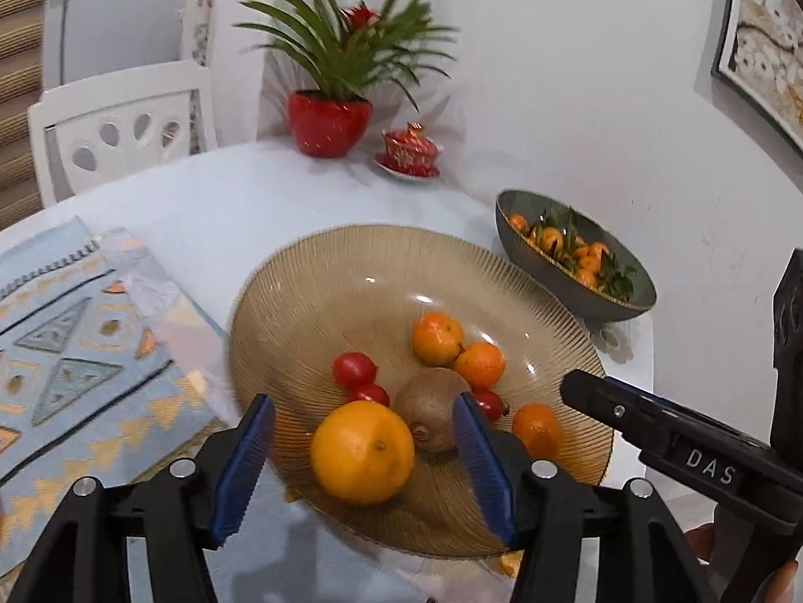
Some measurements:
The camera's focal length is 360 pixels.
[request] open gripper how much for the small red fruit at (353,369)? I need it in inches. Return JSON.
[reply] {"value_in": 1.2}
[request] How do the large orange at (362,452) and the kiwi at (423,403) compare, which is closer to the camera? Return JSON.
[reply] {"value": "large orange"}
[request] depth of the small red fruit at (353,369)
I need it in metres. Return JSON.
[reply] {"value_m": 0.251}
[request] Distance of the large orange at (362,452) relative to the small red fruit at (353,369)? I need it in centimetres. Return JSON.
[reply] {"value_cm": 9.5}
